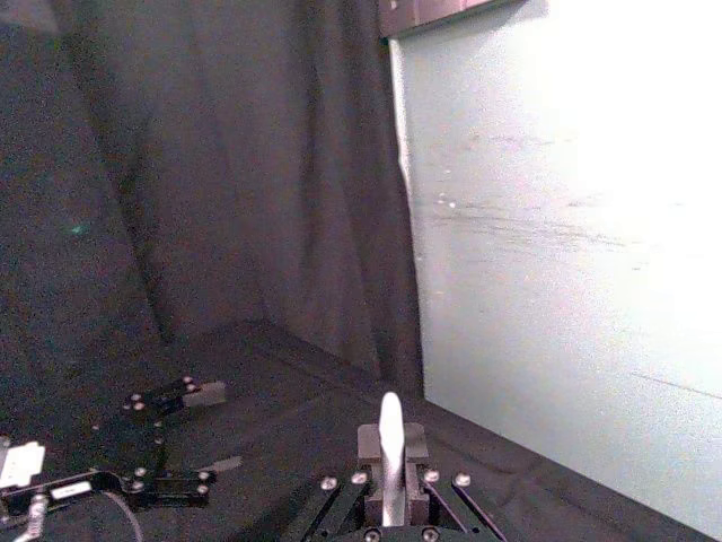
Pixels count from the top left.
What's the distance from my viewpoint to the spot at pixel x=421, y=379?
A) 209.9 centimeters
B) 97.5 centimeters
B
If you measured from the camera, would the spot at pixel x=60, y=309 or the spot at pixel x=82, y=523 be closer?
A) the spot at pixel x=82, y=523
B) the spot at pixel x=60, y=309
A
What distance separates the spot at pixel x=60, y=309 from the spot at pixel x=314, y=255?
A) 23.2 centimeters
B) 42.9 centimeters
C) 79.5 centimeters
B
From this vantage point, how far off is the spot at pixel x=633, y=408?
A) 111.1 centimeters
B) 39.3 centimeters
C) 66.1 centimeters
C
